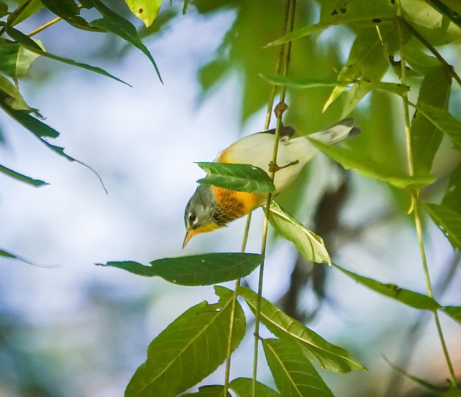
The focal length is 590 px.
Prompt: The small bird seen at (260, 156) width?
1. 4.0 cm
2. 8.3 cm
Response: 1. 4.0 cm

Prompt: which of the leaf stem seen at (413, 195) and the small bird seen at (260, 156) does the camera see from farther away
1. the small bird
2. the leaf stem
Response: 1. the small bird

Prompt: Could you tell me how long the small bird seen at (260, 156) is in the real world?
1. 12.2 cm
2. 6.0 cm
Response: 1. 12.2 cm

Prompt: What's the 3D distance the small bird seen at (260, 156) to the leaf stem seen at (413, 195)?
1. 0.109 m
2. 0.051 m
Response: 1. 0.109 m

